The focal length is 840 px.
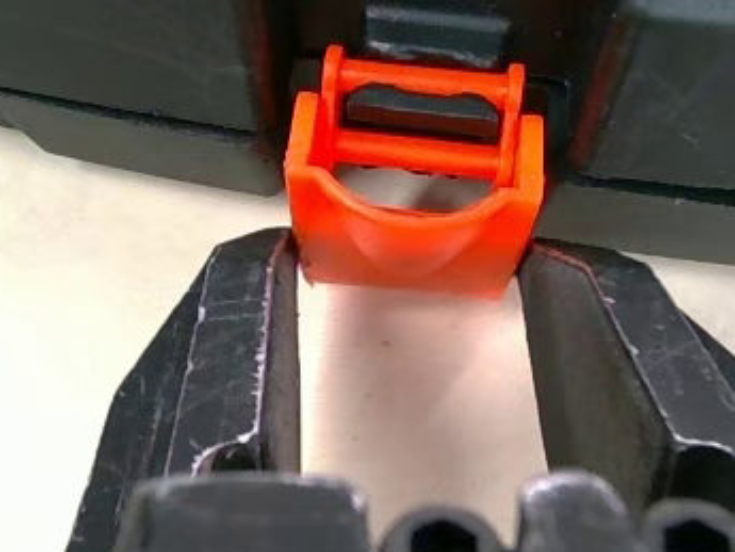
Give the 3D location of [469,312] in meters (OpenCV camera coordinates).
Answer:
(0.015, 0.005, 0.124)

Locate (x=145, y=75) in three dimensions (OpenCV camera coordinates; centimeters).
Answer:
(-2.5, -2.3, 9.2)

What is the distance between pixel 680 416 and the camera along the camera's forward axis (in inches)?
2.64

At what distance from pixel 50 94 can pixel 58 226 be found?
31 mm

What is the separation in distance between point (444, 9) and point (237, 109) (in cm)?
2.6

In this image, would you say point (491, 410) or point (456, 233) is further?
point (491, 410)

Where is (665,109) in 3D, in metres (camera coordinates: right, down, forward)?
(0.029, -0.016, 0.082)

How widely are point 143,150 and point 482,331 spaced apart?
54 millimetres

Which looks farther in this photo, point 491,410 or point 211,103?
point 491,410

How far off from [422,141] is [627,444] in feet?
0.131

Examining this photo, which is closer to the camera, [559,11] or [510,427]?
[559,11]

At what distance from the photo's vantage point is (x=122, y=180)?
0.434 feet

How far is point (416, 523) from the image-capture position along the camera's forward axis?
0.195ft

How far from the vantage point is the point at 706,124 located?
0.273ft

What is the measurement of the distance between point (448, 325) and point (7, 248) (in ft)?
0.225

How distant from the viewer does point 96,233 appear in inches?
5.07

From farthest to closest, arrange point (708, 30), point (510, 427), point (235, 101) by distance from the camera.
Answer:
point (510, 427) > point (235, 101) > point (708, 30)

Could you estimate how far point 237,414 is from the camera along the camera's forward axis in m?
0.065

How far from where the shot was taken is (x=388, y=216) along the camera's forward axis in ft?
0.291

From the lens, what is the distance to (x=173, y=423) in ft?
0.214

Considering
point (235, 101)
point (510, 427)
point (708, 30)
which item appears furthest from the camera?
point (510, 427)

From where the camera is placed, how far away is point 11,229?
0.425 feet

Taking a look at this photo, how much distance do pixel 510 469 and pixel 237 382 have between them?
59 mm
